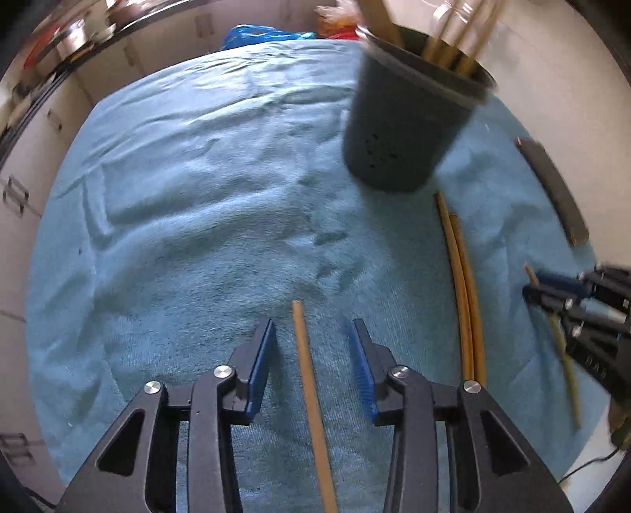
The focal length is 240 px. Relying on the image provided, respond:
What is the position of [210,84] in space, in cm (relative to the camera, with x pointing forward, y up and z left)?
(21.2, 21.3, 12.3)

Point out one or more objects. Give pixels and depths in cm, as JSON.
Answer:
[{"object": "teal towel", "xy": [196, 236], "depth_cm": 14.3}]

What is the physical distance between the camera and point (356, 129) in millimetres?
135

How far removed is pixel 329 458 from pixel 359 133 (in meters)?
0.194

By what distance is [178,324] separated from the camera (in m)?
0.123

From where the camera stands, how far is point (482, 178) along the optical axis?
0.179 meters

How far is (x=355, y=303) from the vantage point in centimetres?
13.5

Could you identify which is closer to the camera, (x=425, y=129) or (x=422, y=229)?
(x=425, y=129)

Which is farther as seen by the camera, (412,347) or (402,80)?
(412,347)

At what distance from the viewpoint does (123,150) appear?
0.172m

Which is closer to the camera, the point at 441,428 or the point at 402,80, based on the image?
the point at 402,80

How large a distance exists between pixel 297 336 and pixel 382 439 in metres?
0.079

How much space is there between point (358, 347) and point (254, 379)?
47 millimetres

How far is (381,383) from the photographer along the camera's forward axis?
0.246ft

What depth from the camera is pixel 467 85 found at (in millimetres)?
72

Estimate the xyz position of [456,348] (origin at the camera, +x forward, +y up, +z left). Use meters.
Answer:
(0.127, -0.054, -0.090)

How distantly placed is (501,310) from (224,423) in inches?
7.23

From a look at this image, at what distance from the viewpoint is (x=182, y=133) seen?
0.178 meters
